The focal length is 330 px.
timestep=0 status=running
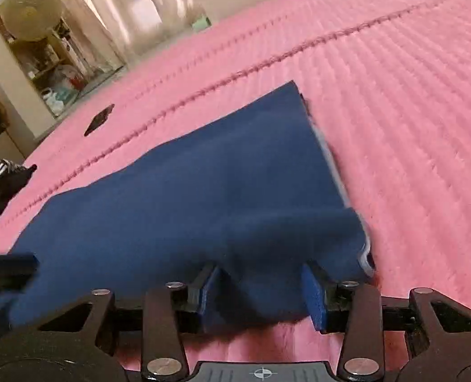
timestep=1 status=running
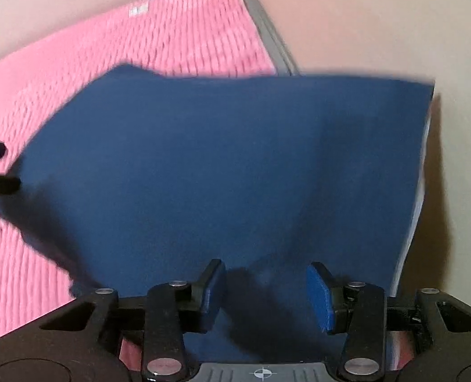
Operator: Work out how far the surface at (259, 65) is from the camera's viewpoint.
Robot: about 62.2 centimeters
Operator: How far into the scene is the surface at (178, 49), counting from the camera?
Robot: about 71.6 centimeters
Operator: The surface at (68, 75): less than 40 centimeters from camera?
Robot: no
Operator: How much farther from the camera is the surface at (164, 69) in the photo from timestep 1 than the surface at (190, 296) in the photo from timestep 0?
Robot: 57.9 centimeters
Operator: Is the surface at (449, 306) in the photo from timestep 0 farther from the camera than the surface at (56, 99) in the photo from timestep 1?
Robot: no
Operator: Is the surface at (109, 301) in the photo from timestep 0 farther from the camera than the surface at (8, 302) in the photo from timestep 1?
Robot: no
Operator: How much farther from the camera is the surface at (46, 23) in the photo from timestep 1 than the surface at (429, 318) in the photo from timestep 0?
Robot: 106.9 centimeters
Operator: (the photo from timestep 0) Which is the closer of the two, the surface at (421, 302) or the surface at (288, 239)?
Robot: the surface at (421, 302)
